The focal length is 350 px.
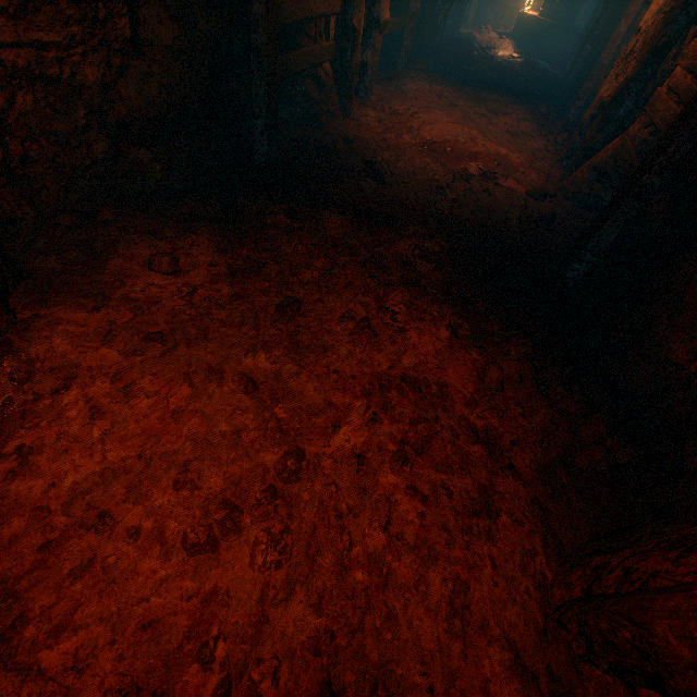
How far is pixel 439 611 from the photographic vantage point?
1.91 meters

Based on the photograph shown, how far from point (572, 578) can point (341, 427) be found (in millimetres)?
1619

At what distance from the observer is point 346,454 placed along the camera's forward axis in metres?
2.40

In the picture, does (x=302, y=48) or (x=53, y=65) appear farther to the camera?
(x=302, y=48)

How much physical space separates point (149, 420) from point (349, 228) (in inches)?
105

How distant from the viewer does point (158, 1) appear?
3.13 m

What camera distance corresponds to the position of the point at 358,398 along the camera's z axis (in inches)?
105

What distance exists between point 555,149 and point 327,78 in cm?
494

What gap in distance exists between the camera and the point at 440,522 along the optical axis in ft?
7.22

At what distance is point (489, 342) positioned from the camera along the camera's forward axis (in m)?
3.18

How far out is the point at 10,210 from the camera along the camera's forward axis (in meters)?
2.81

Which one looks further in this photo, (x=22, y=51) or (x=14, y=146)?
(x=14, y=146)

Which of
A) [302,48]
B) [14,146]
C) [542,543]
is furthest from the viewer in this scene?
[302,48]

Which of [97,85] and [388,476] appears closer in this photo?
[388,476]

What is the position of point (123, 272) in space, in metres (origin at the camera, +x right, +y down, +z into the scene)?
(-1.97, -0.66, 3.06)

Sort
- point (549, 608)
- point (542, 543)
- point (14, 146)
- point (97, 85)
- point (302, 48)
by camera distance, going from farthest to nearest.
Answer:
point (302, 48) → point (97, 85) → point (14, 146) → point (542, 543) → point (549, 608)

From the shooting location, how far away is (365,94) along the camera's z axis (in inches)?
274

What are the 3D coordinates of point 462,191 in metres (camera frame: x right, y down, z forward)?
(1.72, -2.37, 5.25)

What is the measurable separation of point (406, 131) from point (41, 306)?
614 cm

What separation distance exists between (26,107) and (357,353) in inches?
126

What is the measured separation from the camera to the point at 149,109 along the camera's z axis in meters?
3.50

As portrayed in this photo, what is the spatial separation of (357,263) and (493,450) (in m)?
2.09

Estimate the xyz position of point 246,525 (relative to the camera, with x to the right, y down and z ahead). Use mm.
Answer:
(-592, 1030, 2027)
